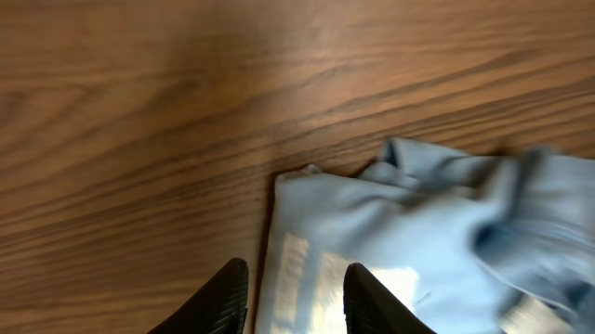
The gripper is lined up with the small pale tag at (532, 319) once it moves 5.3 in to the right and 3.1 in down.
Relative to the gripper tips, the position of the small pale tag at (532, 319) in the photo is lower.
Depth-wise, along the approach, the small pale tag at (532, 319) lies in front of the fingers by 1.7 in.
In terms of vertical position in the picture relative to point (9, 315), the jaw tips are further up.
